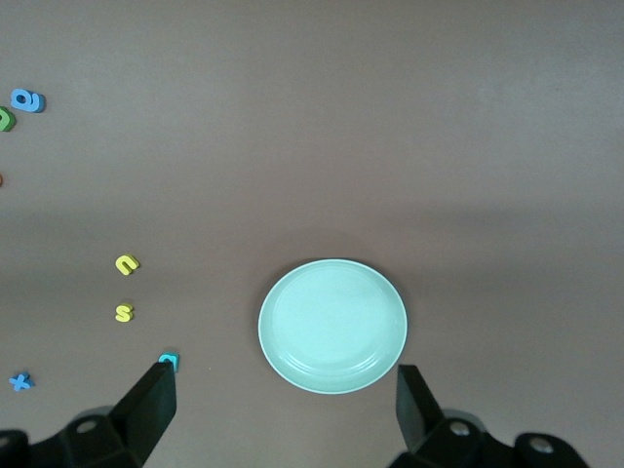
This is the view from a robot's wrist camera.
the blue plate at column 332, row 324 width estimate	20 centimetres
the blue plate at column 332, row 324 depth (from camera)	52 centimetres
